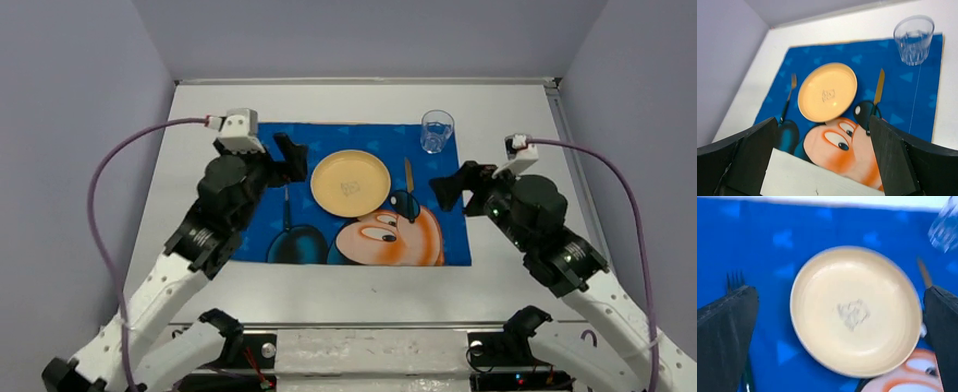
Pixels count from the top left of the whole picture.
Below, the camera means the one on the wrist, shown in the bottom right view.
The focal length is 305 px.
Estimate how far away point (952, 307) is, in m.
0.113
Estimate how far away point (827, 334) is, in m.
0.426
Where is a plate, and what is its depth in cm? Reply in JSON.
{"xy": [856, 310], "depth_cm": 45.9}
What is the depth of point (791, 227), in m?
0.501
